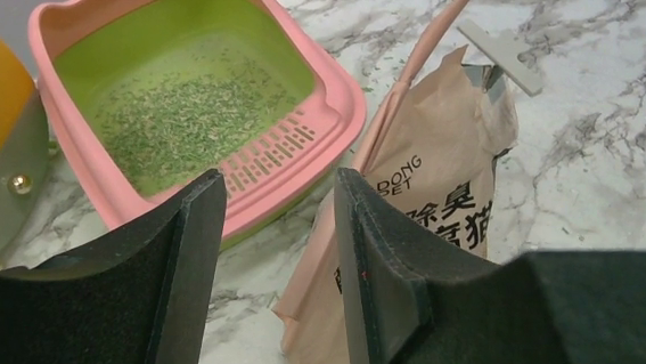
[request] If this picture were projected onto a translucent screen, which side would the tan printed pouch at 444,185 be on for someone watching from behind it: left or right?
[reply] left
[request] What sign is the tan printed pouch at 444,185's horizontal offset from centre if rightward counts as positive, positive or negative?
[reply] positive
